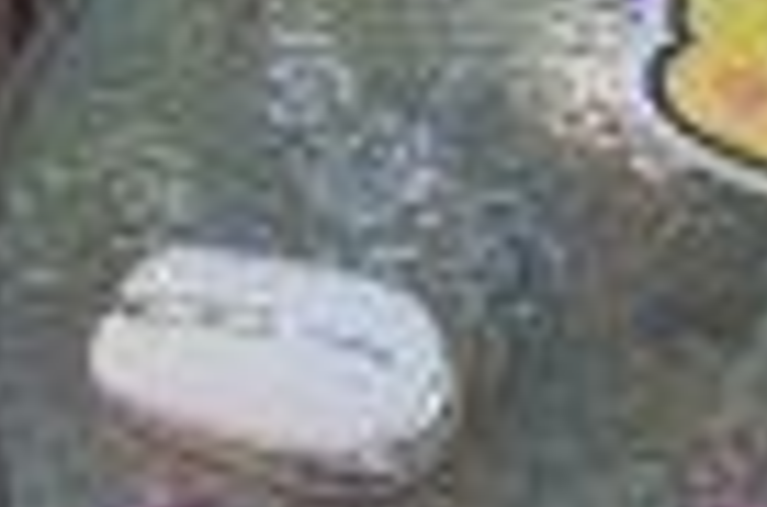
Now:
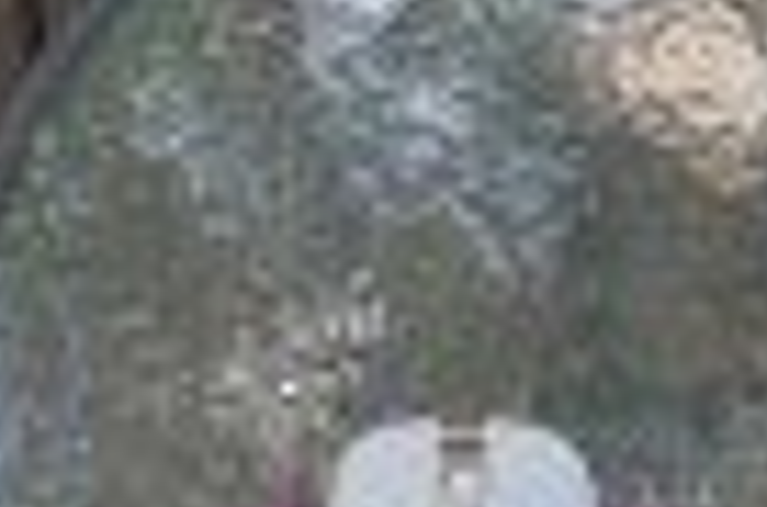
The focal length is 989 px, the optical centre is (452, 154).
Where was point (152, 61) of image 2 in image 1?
out of view
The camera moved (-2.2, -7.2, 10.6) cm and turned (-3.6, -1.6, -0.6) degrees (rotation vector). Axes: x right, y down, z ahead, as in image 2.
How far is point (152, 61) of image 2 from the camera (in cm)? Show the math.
Match in image 1: out of view, so can't triangulate
Depth by eye ~ 30.5 cm
